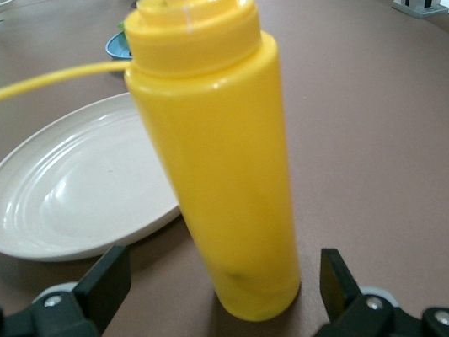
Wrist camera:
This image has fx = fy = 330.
<question>Going by the picture, should the cream plate at (x=83, y=187) be shifted left or right to make it less off-centre?
[A] left
[B] right</question>
<answer>B</answer>
<question>When the cream plate at (x=83, y=187) is dragged toward the photo's centre, which side of it leads, left or right?
[A] right
[B] left</question>
<answer>A</answer>
